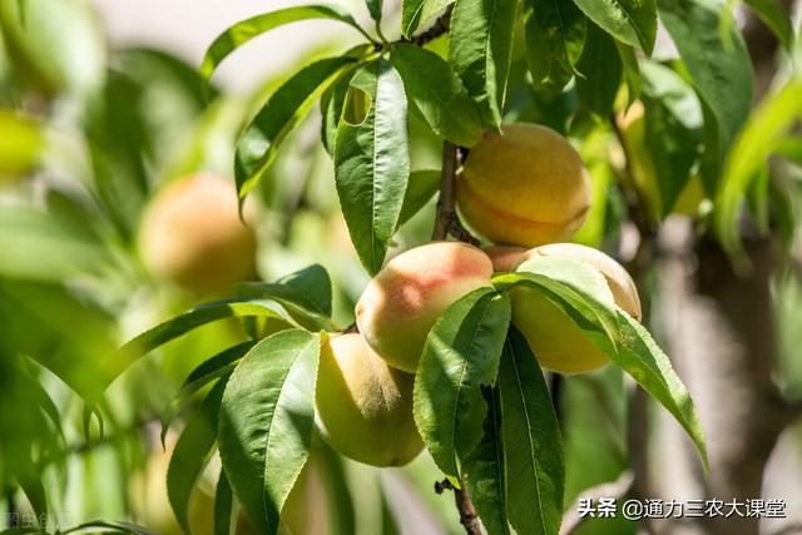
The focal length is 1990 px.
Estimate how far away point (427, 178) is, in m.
0.919
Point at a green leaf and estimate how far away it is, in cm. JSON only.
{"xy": [372, 163], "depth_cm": 80.0}
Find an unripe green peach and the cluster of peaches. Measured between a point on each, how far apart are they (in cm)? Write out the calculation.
Unripe green peach: at (417, 297), depth ≈ 80.4 cm
Cluster of peaches: at (441, 273), depth ≈ 80.3 cm
Difference across the image ≈ 1.4 cm
Depth difference = 80.4 - 80.3 = 0.1 cm
Straight-line distance = √(difference across the image² + depth difference²) = √(1.4² + 0.1²) = 1.4 cm
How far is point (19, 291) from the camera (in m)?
0.519
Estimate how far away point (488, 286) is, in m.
0.797
